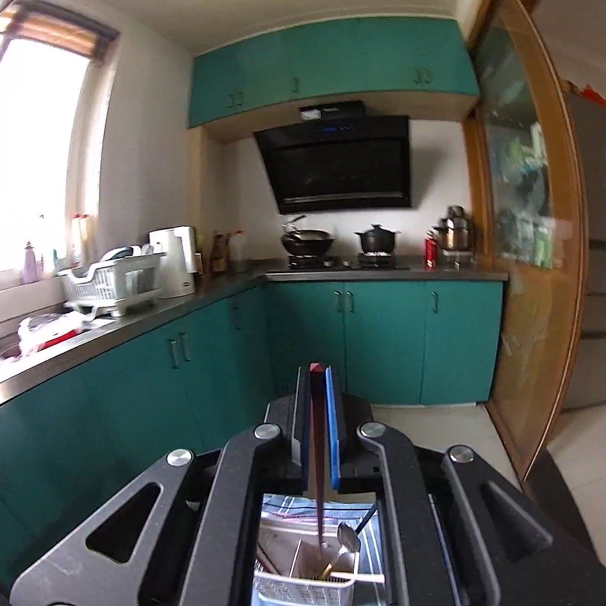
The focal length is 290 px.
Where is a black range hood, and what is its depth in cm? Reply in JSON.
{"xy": [345, 162], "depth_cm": 156.0}
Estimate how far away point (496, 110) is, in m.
1.046
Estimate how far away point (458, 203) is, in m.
1.671
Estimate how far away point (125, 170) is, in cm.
107.7
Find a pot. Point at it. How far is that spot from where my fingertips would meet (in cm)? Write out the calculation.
Where the fingertips would meet: pixel (321, 381), depth ≈ 12.9 cm
Pot: pixel (374, 240), depth ≈ 155.7 cm
Ahead = object depth - fingertip depth = 155.7 - 12.9 = 142.8 cm
Right of the fingertips ≈ 30.2 cm
Down from the fingertips ≈ -38.2 cm
Distance = sqrt(ahead^2 + right^2 + down^2) = sqrt(142.8^2 + 30.2^2 + (-38.2)^2) = 150.9 cm
